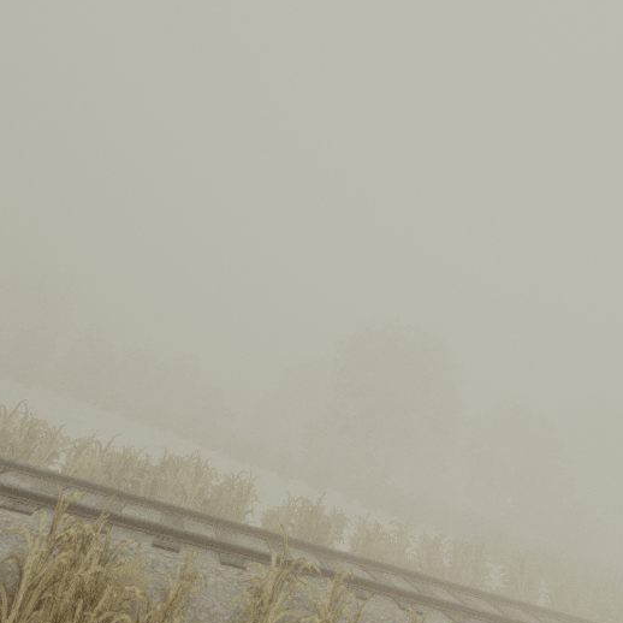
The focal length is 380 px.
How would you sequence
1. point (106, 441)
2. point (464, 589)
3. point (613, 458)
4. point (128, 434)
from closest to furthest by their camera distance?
point (464, 589), point (106, 441), point (128, 434), point (613, 458)

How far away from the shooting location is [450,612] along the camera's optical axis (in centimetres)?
798

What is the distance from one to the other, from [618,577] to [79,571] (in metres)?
25.7

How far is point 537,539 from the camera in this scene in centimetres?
2462

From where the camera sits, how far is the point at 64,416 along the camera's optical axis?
25.6 meters

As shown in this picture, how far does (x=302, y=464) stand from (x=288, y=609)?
80.2 ft

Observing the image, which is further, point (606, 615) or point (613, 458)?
point (613, 458)

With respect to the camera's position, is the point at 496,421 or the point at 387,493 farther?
the point at 496,421

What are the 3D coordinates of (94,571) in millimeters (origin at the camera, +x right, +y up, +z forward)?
(-2629, -3177, 4609)

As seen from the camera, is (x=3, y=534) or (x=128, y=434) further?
(x=128, y=434)

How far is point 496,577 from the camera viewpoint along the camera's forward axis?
1834cm

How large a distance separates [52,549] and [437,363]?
3352cm

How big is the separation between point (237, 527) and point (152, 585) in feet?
11.0

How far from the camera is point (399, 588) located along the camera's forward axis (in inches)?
311

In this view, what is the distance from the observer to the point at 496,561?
20.2 m

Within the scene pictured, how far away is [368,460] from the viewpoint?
28902mm

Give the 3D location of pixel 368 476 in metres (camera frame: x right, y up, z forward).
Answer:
(4.22, -12.38, 28.41)

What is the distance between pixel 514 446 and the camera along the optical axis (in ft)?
110

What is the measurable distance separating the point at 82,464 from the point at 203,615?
20.6ft

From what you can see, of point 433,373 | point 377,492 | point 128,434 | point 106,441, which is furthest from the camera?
point 433,373
